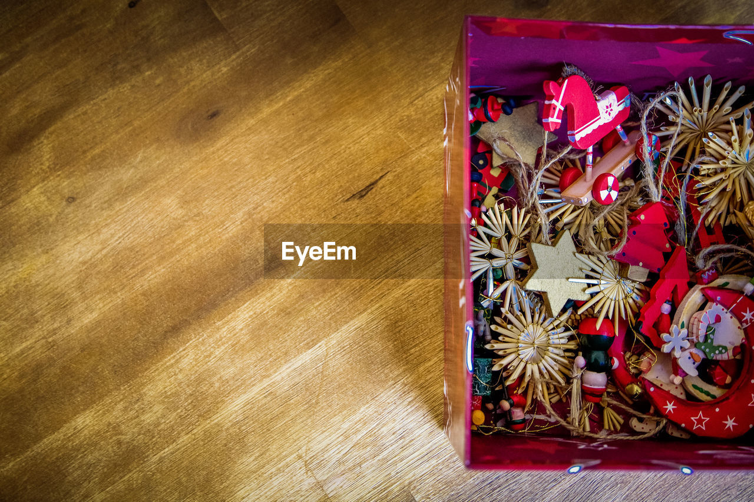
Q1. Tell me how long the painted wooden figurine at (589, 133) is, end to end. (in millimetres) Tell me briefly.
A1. around 71 mm

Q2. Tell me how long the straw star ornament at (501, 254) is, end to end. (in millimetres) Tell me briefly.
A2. around 58 mm

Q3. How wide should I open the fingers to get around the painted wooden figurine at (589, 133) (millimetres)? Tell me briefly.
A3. Something like 48 mm.

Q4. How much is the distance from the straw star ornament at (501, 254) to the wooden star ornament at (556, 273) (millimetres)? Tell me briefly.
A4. Estimated: 30 mm.

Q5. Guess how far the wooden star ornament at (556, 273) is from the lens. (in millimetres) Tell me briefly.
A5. 314 mm, roughly.

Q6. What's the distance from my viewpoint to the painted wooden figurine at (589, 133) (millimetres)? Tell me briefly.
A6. Maybe 314 mm.

